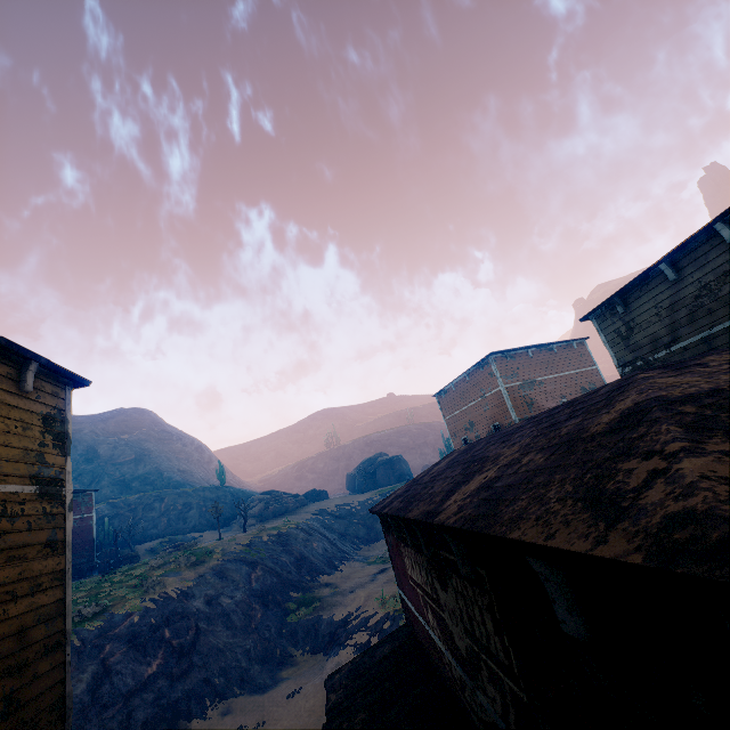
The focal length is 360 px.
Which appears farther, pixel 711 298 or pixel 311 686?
pixel 311 686

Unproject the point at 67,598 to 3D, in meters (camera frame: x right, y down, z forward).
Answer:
(-4.78, 3.75, 5.87)

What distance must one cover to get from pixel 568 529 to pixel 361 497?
49372 millimetres

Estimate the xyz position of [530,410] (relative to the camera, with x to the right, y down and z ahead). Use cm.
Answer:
(1007, 273, 2214)

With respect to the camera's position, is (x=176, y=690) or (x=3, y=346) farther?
(x=176, y=690)

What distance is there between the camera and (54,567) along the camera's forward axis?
5750 mm

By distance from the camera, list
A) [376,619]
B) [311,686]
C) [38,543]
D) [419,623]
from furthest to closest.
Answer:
1. [376,619]
2. [311,686]
3. [419,623]
4. [38,543]

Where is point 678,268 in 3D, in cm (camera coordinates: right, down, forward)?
(798, -246, 930)

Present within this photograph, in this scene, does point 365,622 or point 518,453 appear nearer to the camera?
point 518,453

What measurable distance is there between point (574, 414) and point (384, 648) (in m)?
8.22

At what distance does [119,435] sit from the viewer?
7112 centimetres

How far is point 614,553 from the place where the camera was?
54.2 inches

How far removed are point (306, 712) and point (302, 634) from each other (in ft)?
23.6

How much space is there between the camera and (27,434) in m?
5.82

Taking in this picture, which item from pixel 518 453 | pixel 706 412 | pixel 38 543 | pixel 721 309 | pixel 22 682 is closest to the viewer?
pixel 706 412

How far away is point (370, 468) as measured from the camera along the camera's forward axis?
2271 inches

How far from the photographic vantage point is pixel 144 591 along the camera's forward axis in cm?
2173

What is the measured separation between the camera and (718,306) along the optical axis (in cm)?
862

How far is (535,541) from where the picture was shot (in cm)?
189

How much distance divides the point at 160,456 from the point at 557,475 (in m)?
75.3

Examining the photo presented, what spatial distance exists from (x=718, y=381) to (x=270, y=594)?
2836 centimetres

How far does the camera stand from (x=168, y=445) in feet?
236

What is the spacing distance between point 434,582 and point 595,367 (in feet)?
80.2
